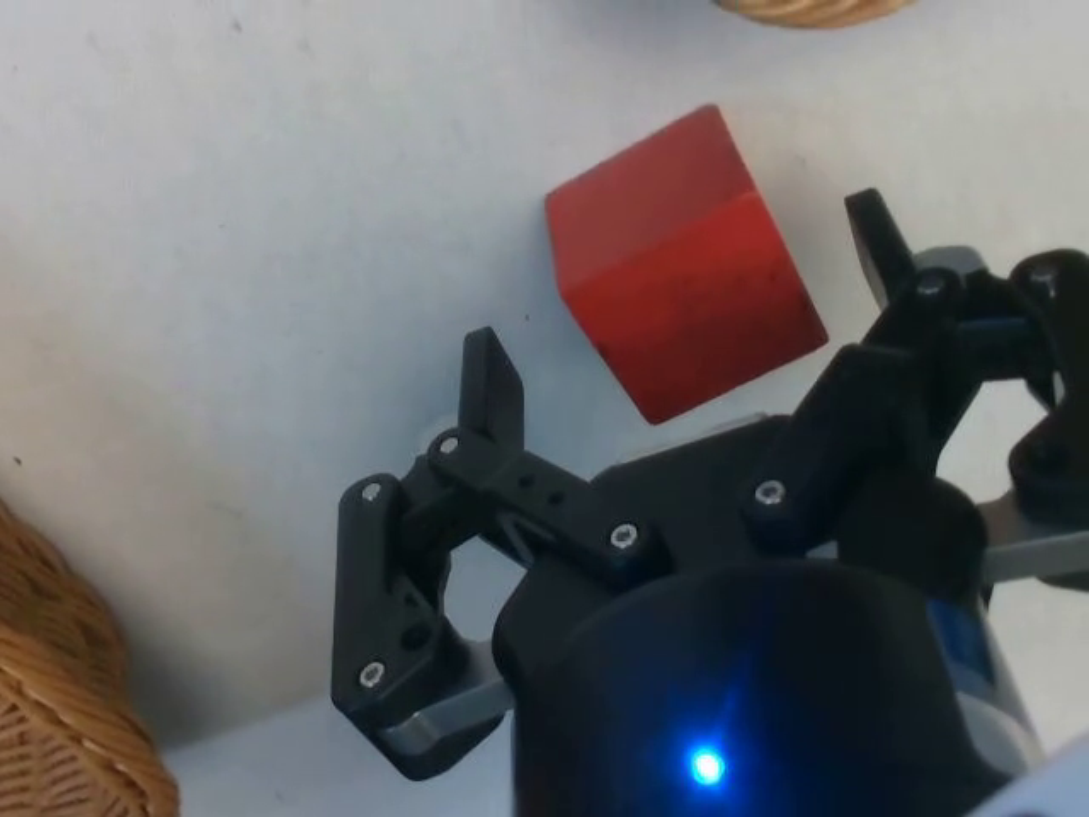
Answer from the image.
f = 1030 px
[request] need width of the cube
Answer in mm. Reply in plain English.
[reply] Around 48 mm across.
